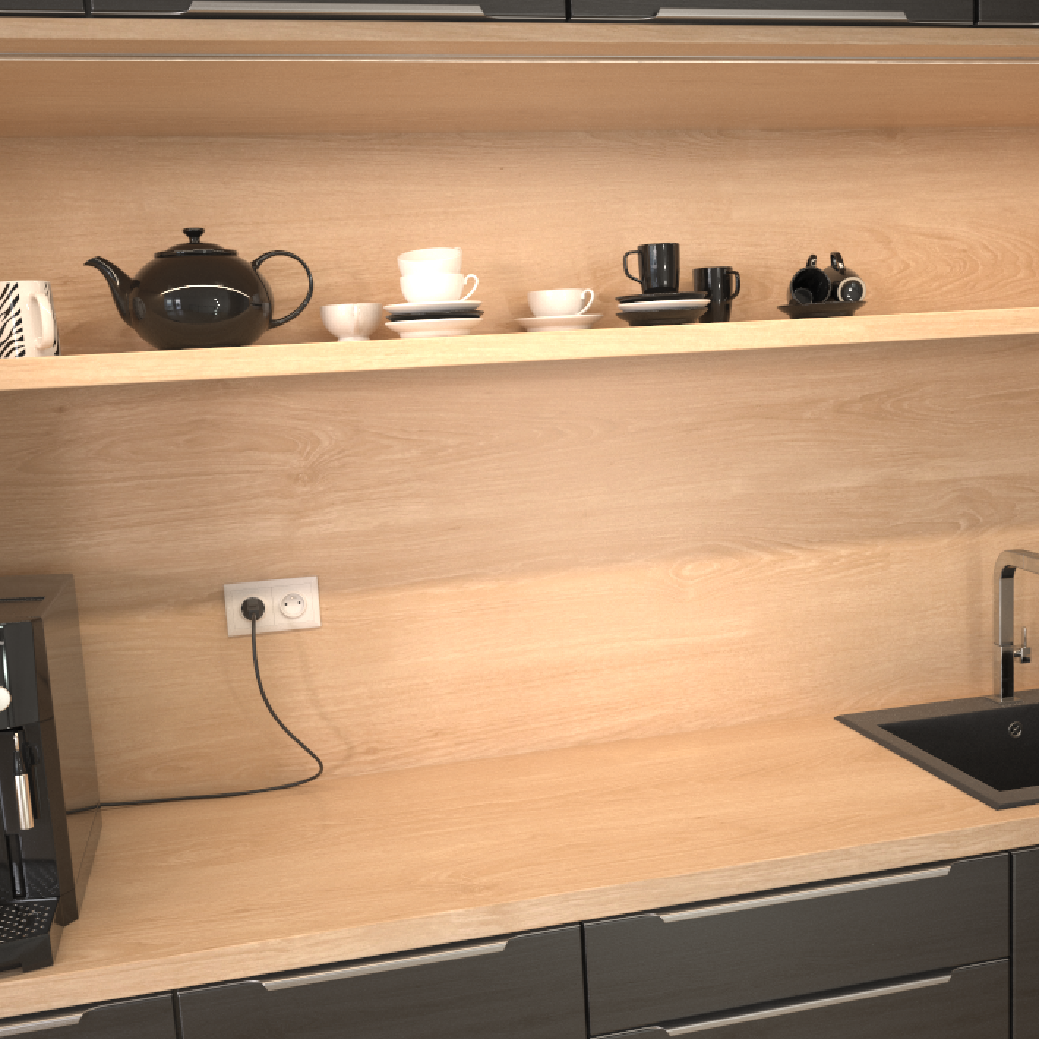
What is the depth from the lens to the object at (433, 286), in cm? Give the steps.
Opposite edges: (399, 285), (476, 283)
Real span parallel to the image plane ≈ 11.3 cm
Span in the image = √((476 − 399)² + (285 − 283)²) = 77 px
Focal length ≈ 1300 px
Depth = focal length × real span ÷ span in the image = 1300 × 11.3 ÷ 77 = 190.8 cm
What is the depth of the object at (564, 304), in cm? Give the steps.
Opposite edges: (528, 304), (593, 299)
Real span parallel to the image plane ≈ 10.4 cm
Span in the image = √((593 − 528)² + (304 − 299)²) = 65 px
Depth = focal length × real span ÷ span in the image = 1300 × 10.4 ÷ 65 = 208.0 cm
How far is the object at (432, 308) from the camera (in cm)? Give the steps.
Opposite edges: (387, 311), (480, 307)
Real span parallel to the image plane ≈ 13.8 cm
Span in the image = √((480 − 387)² + (311 − 307)²) = 93 px
Depth = focal length × real span ÷ span in the image = 1300 × 13.8 ÷ 93 = 192.9 cm
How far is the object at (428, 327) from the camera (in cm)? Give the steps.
Opposite edges: (387, 328), (480, 322)
Real span parallel to the image plane ≈ 13.8 cm
Span in the image = √((480 − 387)² + (328 − 322)²) = 93 px
Depth = focal length × real span ÷ span in the image = 1300 × 13.8 ÷ 93 = 192.9 cm
